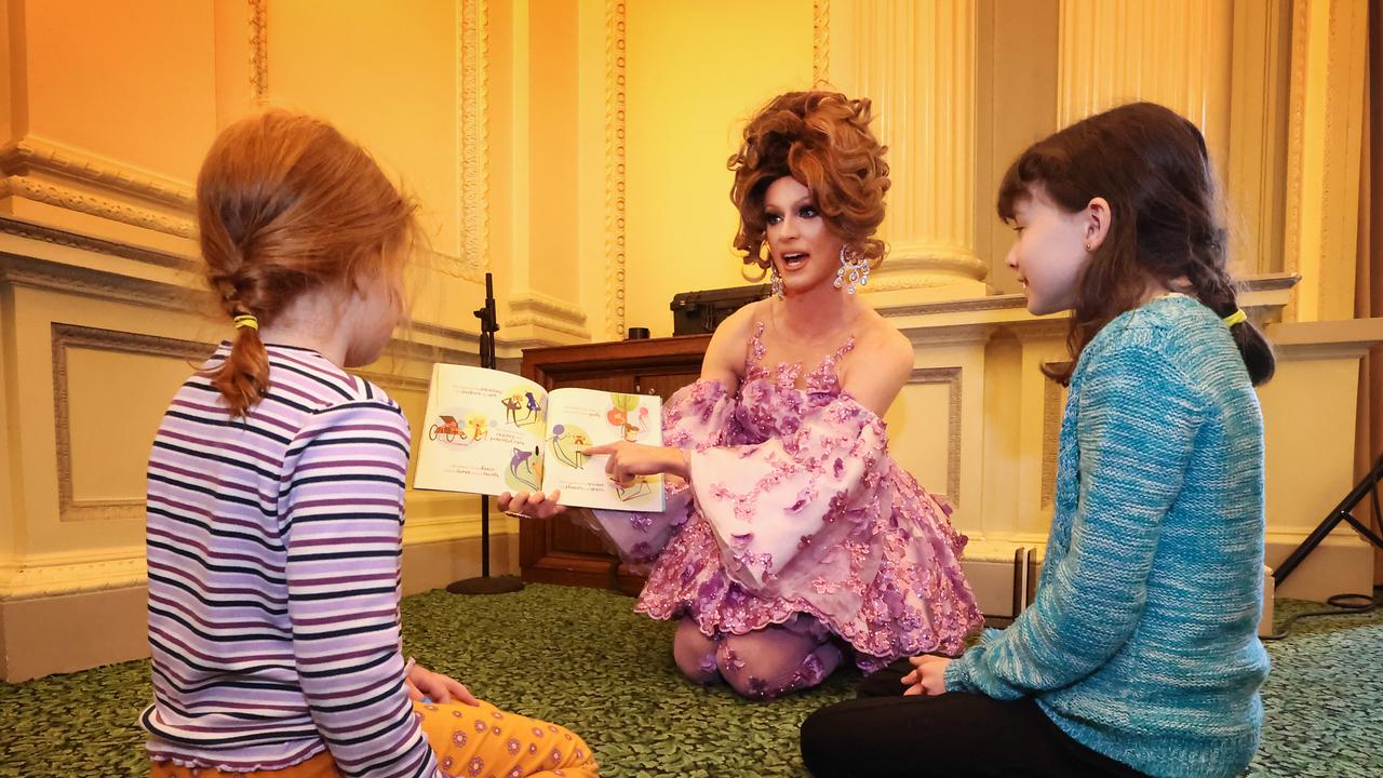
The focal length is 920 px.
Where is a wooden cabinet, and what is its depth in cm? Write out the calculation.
Pixel: (607, 374)
Edge pixels: (558, 581), (632, 340)
Span in the image = sqrt((632 - 558)**2 + (581 - 340)**2) = 252 px
True span ~ 78.6 cm
Distance from the camera = focal length * true span / span in the image = 920 * 78.6 / 252 = 287.0 cm
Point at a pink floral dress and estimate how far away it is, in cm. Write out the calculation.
Pixel: (796, 520)
Edge pixels: (665, 442), (982, 619)
Span in the image = sqrt((982 - 665)**2 + (619 - 442)**2) = 363 px
True span ~ 68.2 cm
Distance from the camera = focal length * true span / span in the image = 920 * 68.2 / 363 = 172.8 cm
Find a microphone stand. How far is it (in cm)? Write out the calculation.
Pixel: (485, 362)
Edge pixels: (485, 591), (488, 273)
Span in the image = sqrt((488 - 485)**2 + (591 - 273)**2) = 318 px
True span ~ 96.7 cm
Distance from the camera = focal length * true span / span in the image = 920 * 96.7 / 318 = 279.8 cm
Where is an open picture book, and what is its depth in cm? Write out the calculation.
Pixel: (533, 439)
Edge pixels: (425, 423), (660, 444)
Span in the image = sqrt((660 - 425)**2 + (444 - 423)**2) = 236 px
True span ~ 38.8 cm
Distance from the camera = focal length * true span / span in the image = 920 * 38.8 / 236 = 151.3 cm
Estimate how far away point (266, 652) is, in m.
0.888
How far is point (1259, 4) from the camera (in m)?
3.290
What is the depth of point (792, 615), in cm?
166.0
